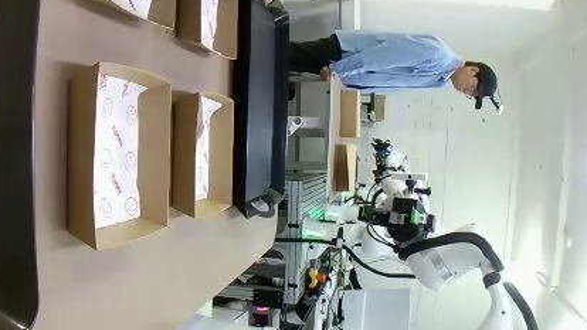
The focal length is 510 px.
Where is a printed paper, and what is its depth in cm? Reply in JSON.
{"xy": [116, 197], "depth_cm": 45.7}
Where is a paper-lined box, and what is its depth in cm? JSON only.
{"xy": [95, 165], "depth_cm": 38.4}
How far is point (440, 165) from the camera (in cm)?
442.3
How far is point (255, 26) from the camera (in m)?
0.798
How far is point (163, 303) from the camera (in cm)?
59.9
